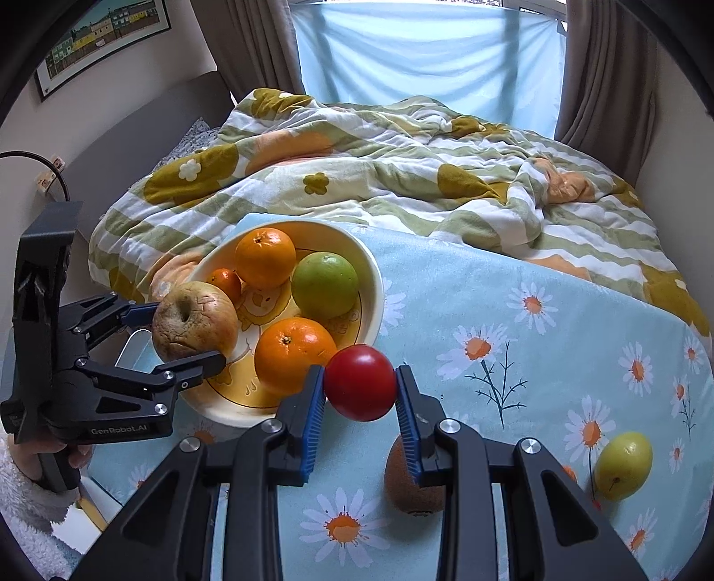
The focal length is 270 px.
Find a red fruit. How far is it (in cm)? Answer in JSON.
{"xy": [360, 380], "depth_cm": 10.4}
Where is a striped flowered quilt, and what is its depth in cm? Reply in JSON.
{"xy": [415, 166], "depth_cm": 59.2}
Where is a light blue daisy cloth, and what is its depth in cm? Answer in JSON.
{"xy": [549, 315], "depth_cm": 20.6}
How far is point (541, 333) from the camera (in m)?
0.199
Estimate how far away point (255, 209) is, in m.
0.617
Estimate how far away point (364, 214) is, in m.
0.553
